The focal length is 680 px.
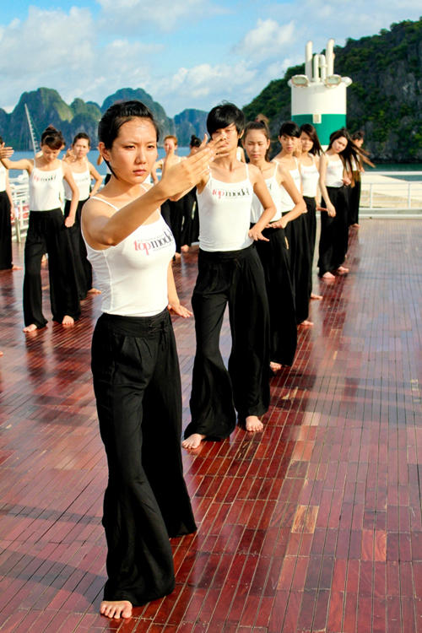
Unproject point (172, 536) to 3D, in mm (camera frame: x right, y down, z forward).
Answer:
(-188, 1074, 3326)

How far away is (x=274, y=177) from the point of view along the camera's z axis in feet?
18.3

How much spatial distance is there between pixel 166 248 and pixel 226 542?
1508 millimetres

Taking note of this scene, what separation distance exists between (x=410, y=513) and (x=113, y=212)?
2.16 metres

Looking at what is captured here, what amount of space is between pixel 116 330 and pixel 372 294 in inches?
254

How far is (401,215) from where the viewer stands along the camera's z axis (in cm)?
1602

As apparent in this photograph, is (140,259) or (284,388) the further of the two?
(284,388)

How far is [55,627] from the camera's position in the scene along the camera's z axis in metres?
2.73

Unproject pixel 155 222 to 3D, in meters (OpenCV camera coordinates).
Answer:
(-0.21, -0.37, 2.64)

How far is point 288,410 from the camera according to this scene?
496cm

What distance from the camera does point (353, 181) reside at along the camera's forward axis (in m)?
10.4

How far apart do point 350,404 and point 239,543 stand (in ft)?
6.52

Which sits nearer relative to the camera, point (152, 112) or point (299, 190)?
point (152, 112)

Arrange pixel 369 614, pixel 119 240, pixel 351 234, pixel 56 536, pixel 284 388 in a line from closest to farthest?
pixel 119 240 < pixel 369 614 < pixel 56 536 < pixel 284 388 < pixel 351 234

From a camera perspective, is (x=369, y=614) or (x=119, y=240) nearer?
(x=119, y=240)

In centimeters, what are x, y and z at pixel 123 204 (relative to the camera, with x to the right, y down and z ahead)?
(-33, -43, 261)

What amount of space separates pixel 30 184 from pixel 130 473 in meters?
5.29

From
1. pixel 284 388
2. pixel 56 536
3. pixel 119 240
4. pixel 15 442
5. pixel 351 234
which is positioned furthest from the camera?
pixel 351 234

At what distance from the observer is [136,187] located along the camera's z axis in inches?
106

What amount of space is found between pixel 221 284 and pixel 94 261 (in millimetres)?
1831

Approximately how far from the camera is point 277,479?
3896mm

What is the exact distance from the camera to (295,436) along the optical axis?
14.7ft

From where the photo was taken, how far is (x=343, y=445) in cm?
430
